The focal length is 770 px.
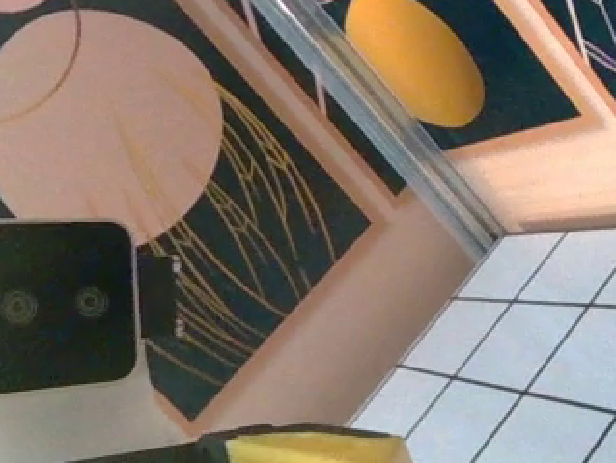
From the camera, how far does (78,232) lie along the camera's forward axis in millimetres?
190

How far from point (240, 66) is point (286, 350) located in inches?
12.49

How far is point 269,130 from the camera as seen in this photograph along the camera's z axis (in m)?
0.853

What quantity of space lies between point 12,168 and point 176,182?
0.169m

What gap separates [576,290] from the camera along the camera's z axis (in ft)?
2.330

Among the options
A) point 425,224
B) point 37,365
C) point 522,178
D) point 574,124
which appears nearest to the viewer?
point 37,365

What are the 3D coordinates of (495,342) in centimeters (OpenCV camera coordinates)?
(17.5, 10.5, 73.6)

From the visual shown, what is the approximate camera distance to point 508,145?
809mm

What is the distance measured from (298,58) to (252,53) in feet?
0.181

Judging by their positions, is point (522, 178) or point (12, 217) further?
point (522, 178)

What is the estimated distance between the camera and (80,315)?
0.619ft

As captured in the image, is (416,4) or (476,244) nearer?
(416,4)

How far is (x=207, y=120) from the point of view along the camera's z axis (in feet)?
2.707

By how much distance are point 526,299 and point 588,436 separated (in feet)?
0.699

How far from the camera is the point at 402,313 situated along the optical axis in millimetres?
903

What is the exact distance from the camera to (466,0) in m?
0.694

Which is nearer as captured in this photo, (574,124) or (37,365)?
(37,365)

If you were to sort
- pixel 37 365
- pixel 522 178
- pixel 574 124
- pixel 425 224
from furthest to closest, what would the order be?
1. pixel 425 224
2. pixel 522 178
3. pixel 574 124
4. pixel 37 365

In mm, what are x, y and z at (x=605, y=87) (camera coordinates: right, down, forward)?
(247, -120, 661)

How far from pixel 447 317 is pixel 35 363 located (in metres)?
0.693

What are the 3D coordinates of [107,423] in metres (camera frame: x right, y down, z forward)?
(-0.051, 0.049, 0.189)

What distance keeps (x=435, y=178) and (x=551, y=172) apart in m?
0.148

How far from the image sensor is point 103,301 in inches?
7.57
